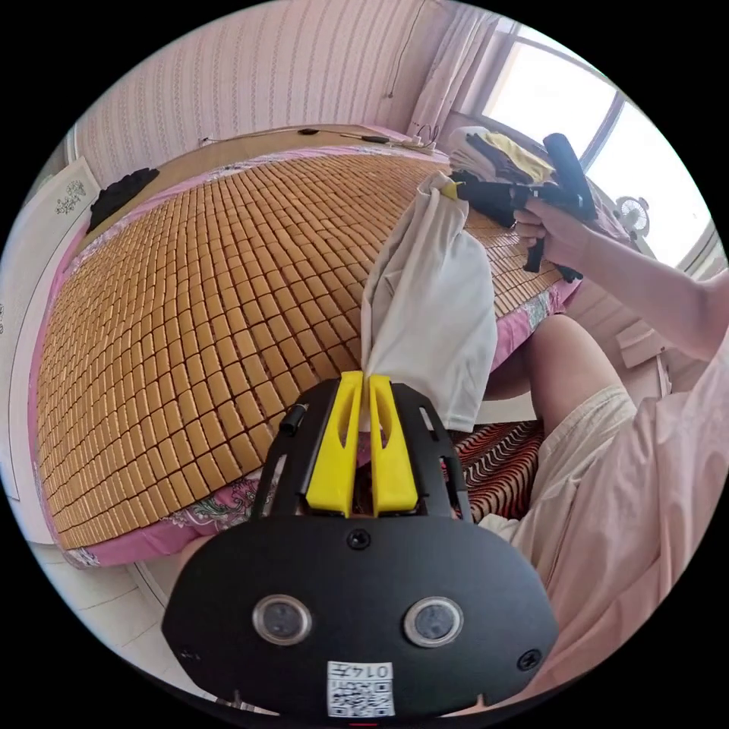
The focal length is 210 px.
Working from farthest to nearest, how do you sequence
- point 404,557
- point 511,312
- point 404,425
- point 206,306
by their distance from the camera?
point 511,312, point 206,306, point 404,425, point 404,557

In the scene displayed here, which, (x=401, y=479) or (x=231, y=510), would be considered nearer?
(x=401, y=479)

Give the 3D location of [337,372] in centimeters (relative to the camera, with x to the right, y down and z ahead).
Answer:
(-3.4, 0.1, 24.0)

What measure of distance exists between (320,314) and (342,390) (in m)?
0.183

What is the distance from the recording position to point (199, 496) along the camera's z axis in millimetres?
158

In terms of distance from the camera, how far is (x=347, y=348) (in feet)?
0.834

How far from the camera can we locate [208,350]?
0.704ft

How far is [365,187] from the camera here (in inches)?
16.73

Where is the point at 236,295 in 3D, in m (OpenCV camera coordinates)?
(-0.178, -0.103, 0.249)

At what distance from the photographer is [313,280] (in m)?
0.281

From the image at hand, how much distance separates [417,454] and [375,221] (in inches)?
17.11

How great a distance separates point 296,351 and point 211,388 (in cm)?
10.8

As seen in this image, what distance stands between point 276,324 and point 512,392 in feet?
1.697

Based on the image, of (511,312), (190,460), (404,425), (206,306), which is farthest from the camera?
(511,312)

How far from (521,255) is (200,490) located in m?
0.788

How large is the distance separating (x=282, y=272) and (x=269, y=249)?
2.63 inches

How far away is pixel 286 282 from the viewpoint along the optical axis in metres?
0.271

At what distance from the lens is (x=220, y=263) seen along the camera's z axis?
0.868 ft

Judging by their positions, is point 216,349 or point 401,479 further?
point 216,349

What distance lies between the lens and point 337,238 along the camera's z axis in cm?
32.8

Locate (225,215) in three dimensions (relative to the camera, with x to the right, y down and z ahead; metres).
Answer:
(-0.298, -0.328, 0.315)

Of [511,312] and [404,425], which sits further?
[511,312]

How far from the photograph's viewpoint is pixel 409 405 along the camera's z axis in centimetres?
9.6
